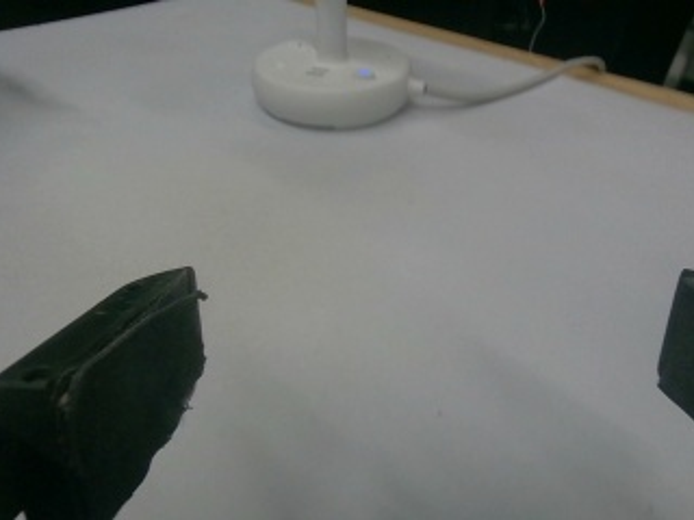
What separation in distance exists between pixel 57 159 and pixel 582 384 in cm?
31.4

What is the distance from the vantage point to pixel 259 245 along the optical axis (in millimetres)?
236

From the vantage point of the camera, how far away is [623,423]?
158mm

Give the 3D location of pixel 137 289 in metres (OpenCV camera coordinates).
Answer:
(-0.034, 0.005, 0.080)

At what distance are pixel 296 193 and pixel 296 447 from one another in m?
0.150

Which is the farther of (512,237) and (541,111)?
(541,111)

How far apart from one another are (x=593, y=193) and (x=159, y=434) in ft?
0.874

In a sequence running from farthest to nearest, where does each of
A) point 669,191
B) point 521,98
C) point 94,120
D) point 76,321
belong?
point 521,98 → point 94,120 → point 669,191 → point 76,321

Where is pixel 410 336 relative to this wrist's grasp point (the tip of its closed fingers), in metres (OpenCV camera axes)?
(0.009, 0.025, 0.080)

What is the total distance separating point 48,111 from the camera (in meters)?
0.349

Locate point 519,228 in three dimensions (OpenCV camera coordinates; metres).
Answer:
(0.091, -0.017, 0.243)

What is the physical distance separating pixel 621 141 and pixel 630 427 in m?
0.229

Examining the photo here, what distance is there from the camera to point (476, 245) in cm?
23.3

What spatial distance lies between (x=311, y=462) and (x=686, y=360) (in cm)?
11.4

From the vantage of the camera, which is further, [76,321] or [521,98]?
[521,98]

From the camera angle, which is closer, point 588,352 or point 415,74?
point 588,352

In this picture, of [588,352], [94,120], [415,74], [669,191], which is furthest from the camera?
[415,74]

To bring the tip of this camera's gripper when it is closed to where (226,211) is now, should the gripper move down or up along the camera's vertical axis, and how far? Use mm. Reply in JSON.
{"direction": "up", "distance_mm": 33}

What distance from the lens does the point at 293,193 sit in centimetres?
26.9

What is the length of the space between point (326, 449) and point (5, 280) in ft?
0.548

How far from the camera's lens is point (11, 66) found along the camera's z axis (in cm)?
41.4

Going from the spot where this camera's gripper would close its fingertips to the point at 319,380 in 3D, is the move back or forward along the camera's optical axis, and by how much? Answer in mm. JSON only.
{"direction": "forward", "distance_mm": 65}

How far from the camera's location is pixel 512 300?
0.205 meters

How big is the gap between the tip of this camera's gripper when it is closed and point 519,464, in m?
0.081

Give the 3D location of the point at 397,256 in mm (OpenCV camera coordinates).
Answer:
(25, -2, 228)

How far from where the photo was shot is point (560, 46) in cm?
178.7

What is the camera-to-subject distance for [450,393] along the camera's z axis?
6.71 inches
